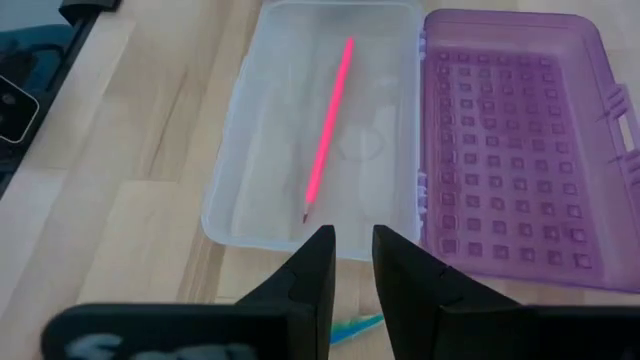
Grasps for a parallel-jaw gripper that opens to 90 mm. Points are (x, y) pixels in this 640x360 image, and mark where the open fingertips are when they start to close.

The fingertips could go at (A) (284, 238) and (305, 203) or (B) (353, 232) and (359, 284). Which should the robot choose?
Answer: B

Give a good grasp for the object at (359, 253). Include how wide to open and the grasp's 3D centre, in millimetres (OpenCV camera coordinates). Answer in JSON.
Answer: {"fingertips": [[353, 234], [353, 282]], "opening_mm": 31, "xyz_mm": [21, 50, 212]}

